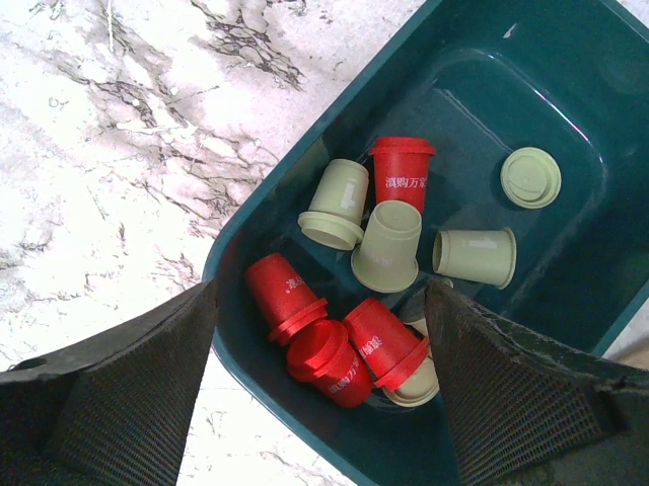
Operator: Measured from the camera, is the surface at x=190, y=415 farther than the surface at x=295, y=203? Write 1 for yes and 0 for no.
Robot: 0
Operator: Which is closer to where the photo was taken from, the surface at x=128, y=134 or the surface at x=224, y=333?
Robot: the surface at x=224, y=333
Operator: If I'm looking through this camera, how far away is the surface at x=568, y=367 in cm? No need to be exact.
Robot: 7 cm
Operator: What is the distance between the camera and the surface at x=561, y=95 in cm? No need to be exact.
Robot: 24 cm
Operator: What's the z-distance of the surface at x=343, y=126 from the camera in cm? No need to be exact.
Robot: 19 cm
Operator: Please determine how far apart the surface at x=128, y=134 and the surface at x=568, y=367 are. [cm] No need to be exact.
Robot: 25 cm
